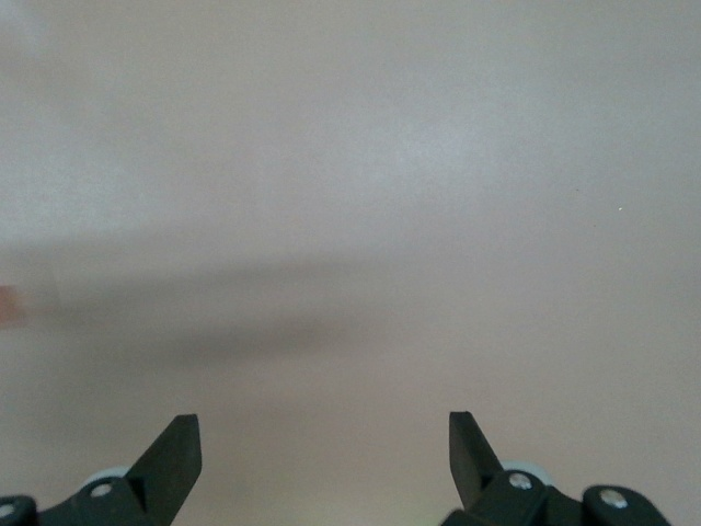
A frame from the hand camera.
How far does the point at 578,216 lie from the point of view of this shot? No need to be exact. ~59 cm
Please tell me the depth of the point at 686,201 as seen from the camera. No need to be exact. ~58 cm
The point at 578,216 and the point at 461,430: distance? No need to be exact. ~55 cm
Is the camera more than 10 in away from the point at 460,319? yes
